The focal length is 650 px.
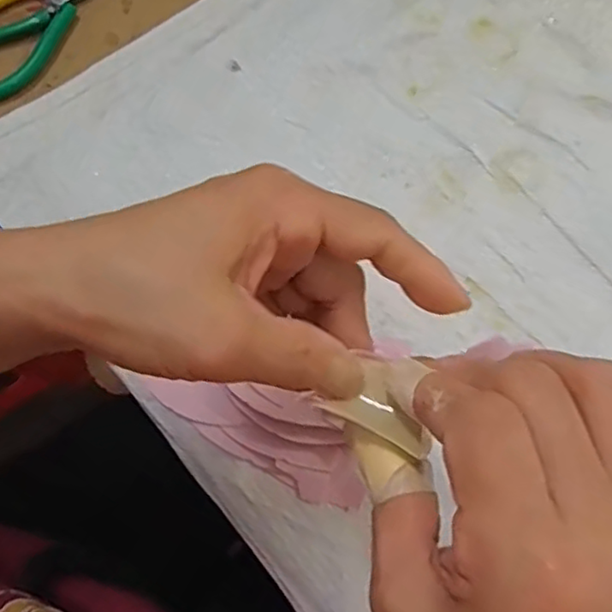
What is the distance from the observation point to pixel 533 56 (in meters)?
0.426

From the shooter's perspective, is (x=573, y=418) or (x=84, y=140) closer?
(x=573, y=418)

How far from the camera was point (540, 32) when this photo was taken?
1.398 feet

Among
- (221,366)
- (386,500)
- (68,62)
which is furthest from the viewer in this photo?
(68,62)

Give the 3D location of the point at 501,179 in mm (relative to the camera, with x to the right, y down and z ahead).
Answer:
(119, -81, 416)

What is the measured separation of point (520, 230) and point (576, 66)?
0.378 feet

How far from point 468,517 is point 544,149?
30.7cm

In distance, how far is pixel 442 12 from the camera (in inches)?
16.74

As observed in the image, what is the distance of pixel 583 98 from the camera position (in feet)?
1.391

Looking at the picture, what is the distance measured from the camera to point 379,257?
21.7 centimetres

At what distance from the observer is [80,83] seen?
1.282ft

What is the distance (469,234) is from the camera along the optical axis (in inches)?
16.11

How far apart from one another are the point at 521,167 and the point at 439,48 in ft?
0.308

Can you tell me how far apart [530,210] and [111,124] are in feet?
0.872

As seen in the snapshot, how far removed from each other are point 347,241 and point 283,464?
0.189 m

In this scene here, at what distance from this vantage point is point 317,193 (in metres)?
0.208

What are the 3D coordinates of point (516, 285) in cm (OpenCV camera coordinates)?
(12.2, -1.4, 40.5)

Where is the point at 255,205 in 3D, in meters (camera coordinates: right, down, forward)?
(-0.016, -0.032, 0.199)

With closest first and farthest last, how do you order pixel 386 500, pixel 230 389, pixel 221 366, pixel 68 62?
pixel 221 366 < pixel 386 500 < pixel 230 389 < pixel 68 62

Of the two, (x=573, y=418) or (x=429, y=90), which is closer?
(x=573, y=418)

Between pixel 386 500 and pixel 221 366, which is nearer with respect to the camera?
pixel 221 366

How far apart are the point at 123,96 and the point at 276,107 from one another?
0.099 metres

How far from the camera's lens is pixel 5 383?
821 mm
